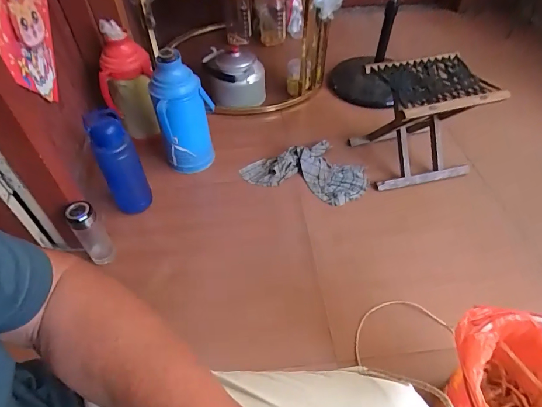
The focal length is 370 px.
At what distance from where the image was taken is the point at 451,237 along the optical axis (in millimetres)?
1065

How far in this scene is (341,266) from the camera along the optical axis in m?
1.033

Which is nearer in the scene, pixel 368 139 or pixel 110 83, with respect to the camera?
pixel 110 83

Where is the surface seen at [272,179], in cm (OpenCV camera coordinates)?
(0.5, -7.5, 117.2)

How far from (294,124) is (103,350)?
1.239 m

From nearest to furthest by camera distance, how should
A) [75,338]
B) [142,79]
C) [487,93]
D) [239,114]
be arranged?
[75,338] < [487,93] < [142,79] < [239,114]

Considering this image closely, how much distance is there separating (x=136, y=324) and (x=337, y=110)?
4.171 ft

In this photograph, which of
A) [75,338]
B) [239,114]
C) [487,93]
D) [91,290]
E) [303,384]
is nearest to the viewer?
[75,338]

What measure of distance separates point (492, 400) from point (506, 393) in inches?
1.24

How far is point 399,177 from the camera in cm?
117.7

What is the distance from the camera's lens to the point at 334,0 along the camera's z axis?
1.232 meters

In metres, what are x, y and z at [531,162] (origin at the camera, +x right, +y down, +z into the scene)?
(0.923, -0.146, 1.310)

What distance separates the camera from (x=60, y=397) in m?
0.362

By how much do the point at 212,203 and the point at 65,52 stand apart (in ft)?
2.057

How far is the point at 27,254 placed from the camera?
0.985 ft

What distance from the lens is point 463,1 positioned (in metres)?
1.834

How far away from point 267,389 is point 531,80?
5.492ft

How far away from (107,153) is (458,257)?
0.979 m

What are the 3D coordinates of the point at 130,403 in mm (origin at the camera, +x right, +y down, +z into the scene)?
(-98, 139, 257)

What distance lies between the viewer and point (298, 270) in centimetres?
104.7

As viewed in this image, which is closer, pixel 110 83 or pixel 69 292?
pixel 69 292

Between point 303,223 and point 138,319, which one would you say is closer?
point 138,319

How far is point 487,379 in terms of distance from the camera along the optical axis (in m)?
0.690
